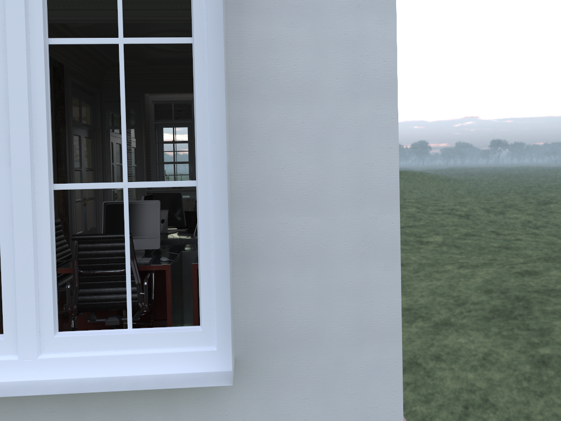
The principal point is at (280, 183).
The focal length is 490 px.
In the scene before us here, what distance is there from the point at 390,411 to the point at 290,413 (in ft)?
1.39

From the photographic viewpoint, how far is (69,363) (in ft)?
5.96

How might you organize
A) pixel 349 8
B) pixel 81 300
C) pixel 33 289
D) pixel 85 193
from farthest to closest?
pixel 85 193 → pixel 81 300 → pixel 349 8 → pixel 33 289

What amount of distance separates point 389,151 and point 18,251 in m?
1.49

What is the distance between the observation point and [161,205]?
580 centimetres

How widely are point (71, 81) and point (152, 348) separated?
505 centimetres

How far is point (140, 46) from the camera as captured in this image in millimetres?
5908

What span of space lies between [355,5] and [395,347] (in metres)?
1.43

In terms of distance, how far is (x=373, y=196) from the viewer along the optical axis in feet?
6.61

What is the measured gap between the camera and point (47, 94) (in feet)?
5.95

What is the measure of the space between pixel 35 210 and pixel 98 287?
6.45ft

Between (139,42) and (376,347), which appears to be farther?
(376,347)

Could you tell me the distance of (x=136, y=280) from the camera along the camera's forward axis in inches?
141

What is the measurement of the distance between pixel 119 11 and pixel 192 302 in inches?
123

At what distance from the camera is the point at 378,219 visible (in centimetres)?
202

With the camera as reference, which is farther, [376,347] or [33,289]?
[376,347]

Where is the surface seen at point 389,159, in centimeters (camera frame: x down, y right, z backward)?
(-10, 45, -201)

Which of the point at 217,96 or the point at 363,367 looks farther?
the point at 363,367

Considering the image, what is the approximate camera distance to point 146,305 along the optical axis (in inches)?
142

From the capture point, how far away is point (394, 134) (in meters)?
2.01

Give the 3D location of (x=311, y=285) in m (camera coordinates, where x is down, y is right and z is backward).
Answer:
(0.42, 0.13, -2.01)

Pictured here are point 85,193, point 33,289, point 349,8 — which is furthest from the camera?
point 85,193

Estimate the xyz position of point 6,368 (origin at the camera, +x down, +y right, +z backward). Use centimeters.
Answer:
(69, -102, -181)
